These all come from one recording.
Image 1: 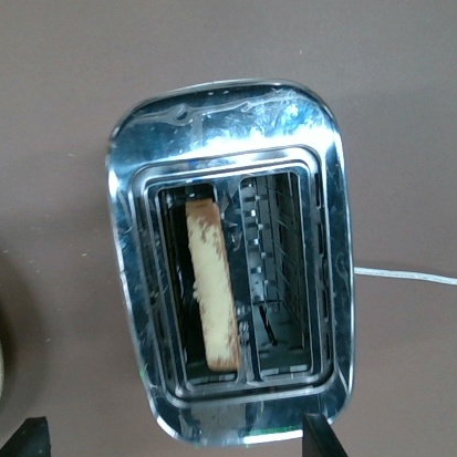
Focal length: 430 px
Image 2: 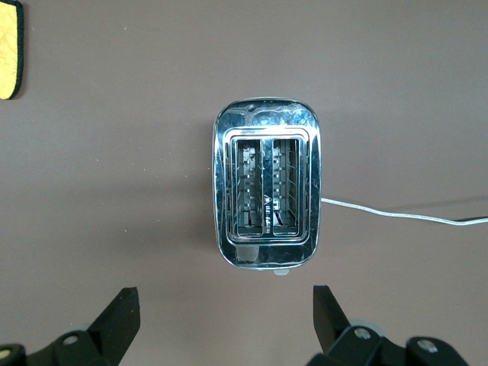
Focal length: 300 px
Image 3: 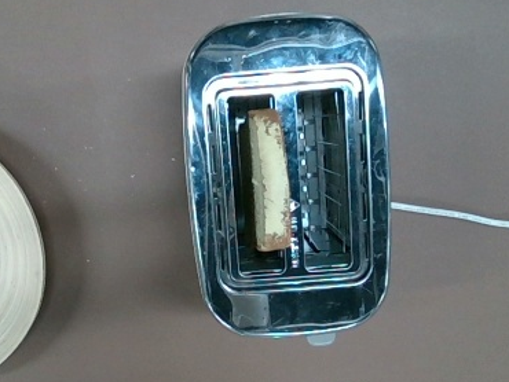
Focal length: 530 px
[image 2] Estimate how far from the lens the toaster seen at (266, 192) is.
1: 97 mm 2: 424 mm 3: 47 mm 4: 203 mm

2: 424 mm

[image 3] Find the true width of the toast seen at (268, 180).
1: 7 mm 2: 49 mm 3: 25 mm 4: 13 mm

3: 25 mm

